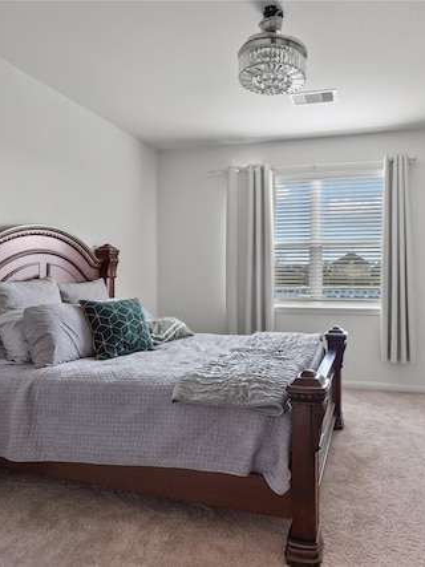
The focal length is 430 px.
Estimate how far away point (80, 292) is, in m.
3.15
